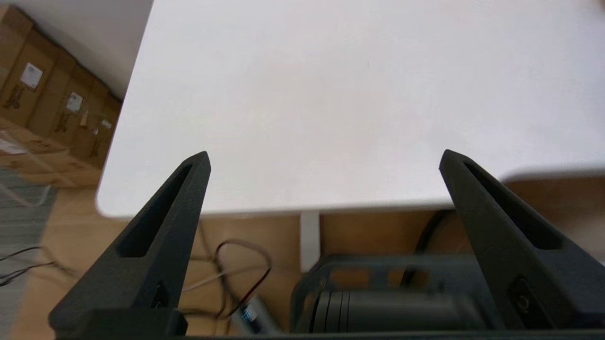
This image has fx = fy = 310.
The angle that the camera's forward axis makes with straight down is 26°.
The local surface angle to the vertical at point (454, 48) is 90°.
